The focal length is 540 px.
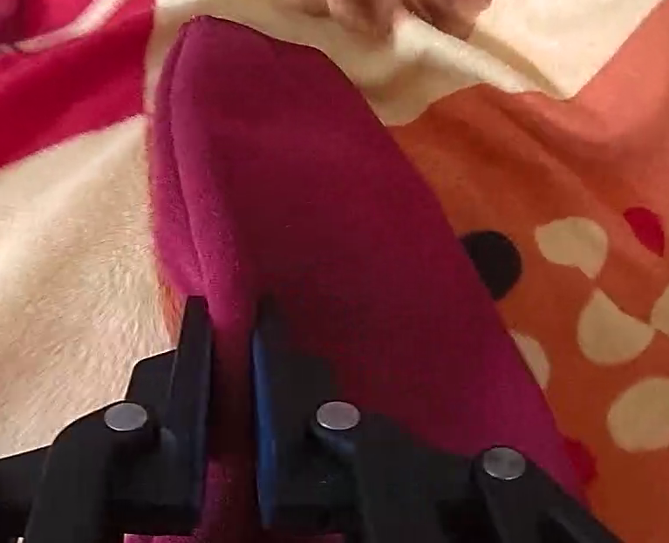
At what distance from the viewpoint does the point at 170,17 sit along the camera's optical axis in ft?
0.643

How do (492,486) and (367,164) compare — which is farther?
(367,164)

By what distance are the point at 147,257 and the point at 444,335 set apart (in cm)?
8.2

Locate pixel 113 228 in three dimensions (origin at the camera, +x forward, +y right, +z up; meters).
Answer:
(0.139, -0.060, 0.011)

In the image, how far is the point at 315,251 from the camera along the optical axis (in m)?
0.142

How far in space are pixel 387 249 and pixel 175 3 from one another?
14.0 centimetres

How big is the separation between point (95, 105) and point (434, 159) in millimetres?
134

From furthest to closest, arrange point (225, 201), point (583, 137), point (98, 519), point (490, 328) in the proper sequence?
point (583, 137), point (490, 328), point (225, 201), point (98, 519)

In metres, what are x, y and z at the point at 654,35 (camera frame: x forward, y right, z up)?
(0.181, 0.140, 0.088)

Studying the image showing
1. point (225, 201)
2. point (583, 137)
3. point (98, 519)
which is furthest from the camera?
point (583, 137)

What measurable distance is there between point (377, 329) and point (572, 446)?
0.087 m

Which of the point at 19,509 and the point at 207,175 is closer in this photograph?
the point at 19,509

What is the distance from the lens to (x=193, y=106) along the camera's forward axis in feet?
0.496

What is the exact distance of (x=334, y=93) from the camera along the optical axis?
0.193 meters

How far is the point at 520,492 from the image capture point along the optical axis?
7.2cm

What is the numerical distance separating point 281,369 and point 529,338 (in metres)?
0.111

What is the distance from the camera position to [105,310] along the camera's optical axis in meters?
0.129

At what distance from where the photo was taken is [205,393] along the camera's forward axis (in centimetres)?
8.9

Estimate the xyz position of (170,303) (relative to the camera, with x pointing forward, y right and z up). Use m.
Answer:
(0.130, -0.041, -0.009)

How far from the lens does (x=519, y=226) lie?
19.9cm

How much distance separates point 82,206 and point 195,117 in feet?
0.140

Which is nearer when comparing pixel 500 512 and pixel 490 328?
pixel 500 512

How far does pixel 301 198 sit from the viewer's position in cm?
14.9
